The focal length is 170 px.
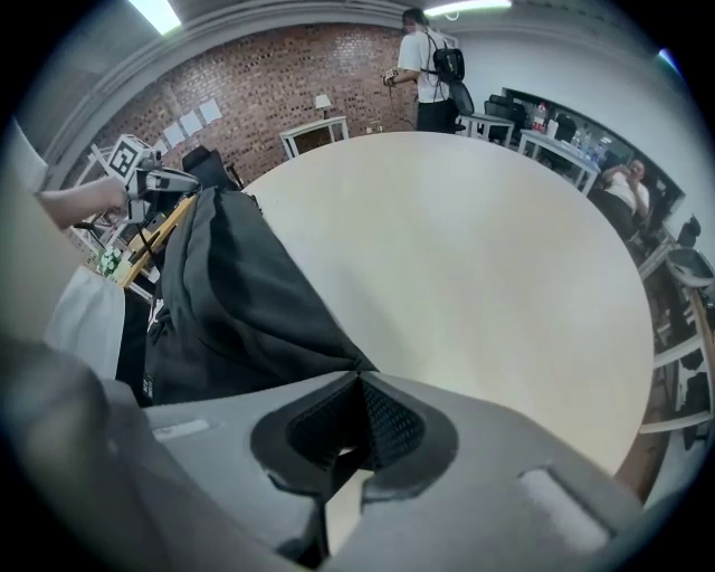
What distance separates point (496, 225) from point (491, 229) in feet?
0.063

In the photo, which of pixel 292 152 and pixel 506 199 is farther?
pixel 292 152

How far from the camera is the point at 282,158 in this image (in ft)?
6.887

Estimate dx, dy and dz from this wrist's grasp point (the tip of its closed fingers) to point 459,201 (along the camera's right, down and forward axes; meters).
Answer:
(0.173, -0.199, 0.136)

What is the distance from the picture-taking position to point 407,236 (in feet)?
0.712

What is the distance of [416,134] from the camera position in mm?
487

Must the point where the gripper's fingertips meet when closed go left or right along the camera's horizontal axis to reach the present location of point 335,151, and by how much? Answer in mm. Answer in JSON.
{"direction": "left", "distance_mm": 78}

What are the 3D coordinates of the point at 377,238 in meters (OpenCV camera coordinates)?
(0.021, -0.068, 0.223)

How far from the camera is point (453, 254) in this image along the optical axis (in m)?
0.191

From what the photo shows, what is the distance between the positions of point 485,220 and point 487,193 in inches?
3.76

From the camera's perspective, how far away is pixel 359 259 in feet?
0.686

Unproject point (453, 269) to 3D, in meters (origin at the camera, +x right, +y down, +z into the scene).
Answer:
(0.106, -0.021, 0.181)

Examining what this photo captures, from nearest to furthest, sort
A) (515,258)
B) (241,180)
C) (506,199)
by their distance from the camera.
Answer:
(515,258) < (506,199) < (241,180)

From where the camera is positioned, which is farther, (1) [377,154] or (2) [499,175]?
(1) [377,154]

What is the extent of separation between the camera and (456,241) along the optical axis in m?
0.200

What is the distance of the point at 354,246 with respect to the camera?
0.728 feet

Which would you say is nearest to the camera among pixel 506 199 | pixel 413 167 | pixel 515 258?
pixel 515 258

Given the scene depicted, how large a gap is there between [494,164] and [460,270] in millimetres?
415

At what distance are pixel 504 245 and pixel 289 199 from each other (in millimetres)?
401

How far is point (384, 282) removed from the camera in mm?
187

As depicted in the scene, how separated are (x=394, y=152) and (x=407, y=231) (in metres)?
0.348

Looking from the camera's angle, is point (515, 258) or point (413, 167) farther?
point (413, 167)

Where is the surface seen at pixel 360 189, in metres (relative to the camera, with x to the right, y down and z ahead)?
(-0.003, -0.192, 0.299)

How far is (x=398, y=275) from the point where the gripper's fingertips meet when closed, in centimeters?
11.7

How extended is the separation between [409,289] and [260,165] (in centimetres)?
305.6

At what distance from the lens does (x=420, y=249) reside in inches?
7.96
